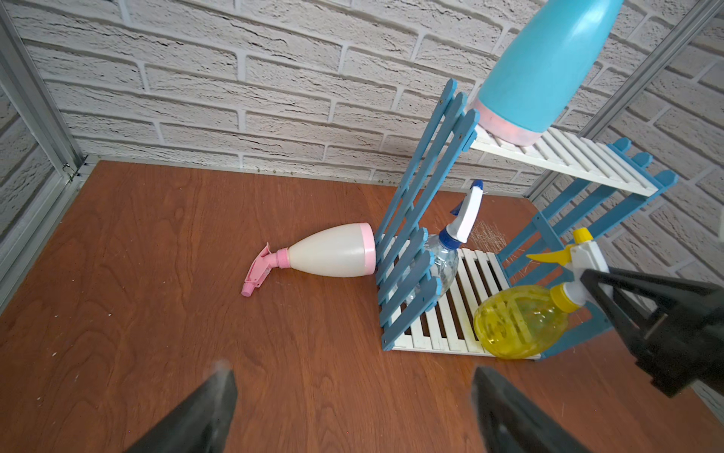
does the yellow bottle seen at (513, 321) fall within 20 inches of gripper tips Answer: Yes
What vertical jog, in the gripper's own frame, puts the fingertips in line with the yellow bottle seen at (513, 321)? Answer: Down: 6.7 inches
